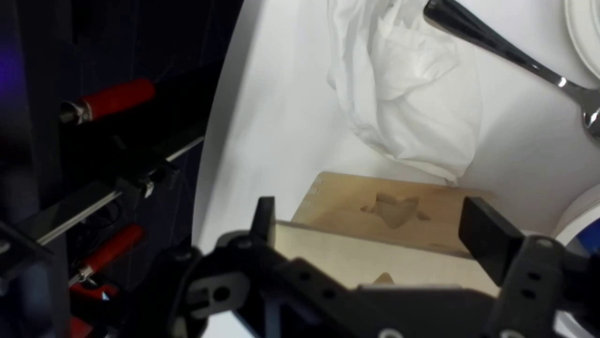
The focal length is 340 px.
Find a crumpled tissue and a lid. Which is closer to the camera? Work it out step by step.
Crumpled tissue: at (416, 94), depth ≈ 22.9 cm
Lid: at (367, 206), depth ≈ 25.3 cm
Comparison: 22.9 < 25.3
Answer: crumpled tissue
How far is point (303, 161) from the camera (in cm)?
30.6
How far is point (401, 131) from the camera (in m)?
0.23
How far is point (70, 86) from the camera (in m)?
1.44
